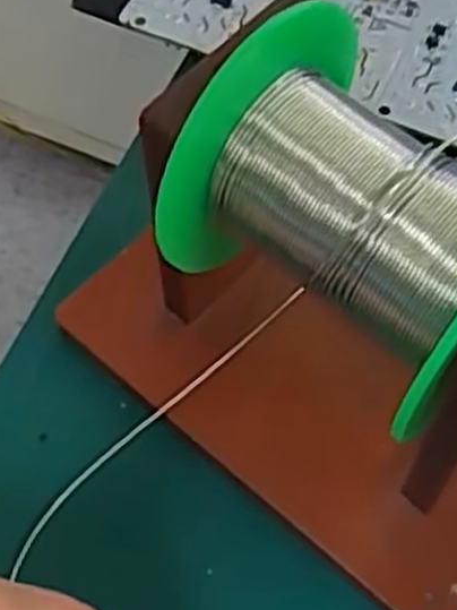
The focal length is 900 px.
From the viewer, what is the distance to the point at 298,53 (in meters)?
0.201

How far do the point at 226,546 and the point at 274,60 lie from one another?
122mm

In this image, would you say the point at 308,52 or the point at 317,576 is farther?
the point at 317,576

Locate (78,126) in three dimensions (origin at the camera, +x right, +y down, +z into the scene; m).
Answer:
(-0.170, -0.202, 1.083)

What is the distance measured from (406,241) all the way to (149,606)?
11.8 centimetres

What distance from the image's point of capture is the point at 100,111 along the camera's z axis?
105.0cm

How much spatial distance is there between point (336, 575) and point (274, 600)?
18 mm

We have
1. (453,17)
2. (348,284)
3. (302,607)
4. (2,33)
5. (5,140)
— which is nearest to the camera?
(348,284)

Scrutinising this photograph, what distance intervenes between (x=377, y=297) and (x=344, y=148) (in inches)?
1.30

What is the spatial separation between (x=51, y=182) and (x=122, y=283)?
0.971 m

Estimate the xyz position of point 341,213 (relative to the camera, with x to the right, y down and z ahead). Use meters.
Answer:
(0.024, -0.020, 0.197)

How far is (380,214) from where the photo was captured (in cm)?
19.0

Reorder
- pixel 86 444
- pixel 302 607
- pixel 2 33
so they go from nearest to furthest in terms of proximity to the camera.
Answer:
pixel 302 607 → pixel 86 444 → pixel 2 33

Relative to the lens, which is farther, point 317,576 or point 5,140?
point 5,140

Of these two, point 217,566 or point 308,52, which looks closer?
point 308,52

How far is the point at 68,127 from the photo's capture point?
109.9 centimetres

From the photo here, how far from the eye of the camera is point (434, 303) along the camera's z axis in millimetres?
190

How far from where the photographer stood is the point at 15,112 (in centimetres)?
111.3

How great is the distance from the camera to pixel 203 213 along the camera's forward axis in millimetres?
213

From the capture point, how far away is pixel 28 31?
3.194 ft

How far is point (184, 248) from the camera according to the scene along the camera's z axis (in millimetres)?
219

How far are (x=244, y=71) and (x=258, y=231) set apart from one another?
0.035m

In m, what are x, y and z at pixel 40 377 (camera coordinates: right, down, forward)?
(-0.054, 0.021, 0.263)
